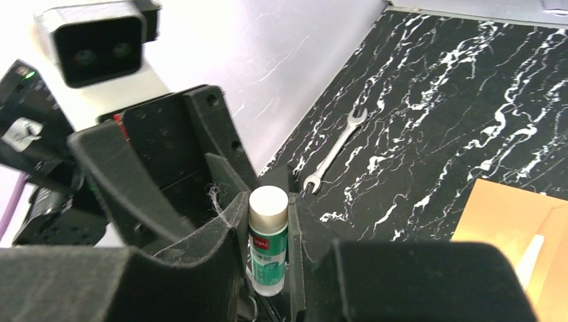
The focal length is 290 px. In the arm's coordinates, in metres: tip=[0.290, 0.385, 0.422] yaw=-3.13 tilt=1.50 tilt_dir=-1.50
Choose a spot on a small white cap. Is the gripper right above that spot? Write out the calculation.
Small white cap: pixel (268, 197)
Spot straight below the gripper: (453, 299)
Gap right in the picture ~ 0.016 m (as if seen from straight overhead; perspective puts the point's pixel left of the landing spot)
Gap up in the picture ~ -0.013 m (as if seen from straight overhead; perspective puts the point's pixel above the landing spot)
Picture right, in the arm's axes = (cos(yaw), sin(yaw)) = (cos(-3.13), sin(-3.13)) = (-1.000, -0.012)
Picture up, in the arm's axes = (-sin(yaw), cos(yaw)) = (0.012, -1.000)
Move = gap right * picture right + gap up * picture up = 0.016 * (-1.000, -0.012) + (-0.013) * (0.012, -1.000) = (-0.016, 0.013) m
New position = tip + move = (0.290, 0.385) + (-0.016, 0.013) = (0.274, 0.398) m
Length of the move = sqrt((-0.016)**2 + 0.013**2) = 0.021 m
Lined up (within 0.02 m)? 0.021 >= 0.02, so no
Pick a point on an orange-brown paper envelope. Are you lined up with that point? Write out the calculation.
Orange-brown paper envelope: pixel (506, 211)
Spot straight below the gripper: (453, 299)
Gap right in the picture ~ 0.104 m
Gap up in the picture ~ 0.103 m
Picture right, in the arm's axes = (cos(yaw), sin(yaw)) = (cos(-3.13), sin(-3.13)) = (-1.000, -0.012)
Picture up, in the arm's axes = (-sin(yaw), cos(yaw)) = (0.012, -1.000)
Move = gap right * picture right + gap up * picture up = 0.104 * (-1.000, -0.012) + 0.103 * (0.012, -1.000) = (-0.103, -0.104) m
New position = tip + move = (0.290, 0.385) + (-0.103, -0.104) = (0.187, 0.281) m
Length of the move = sqrt((-0.103)**2 + (-0.104)**2) = 0.146 m
Lined up (within 0.02 m)? 0.146 >= 0.02, so no
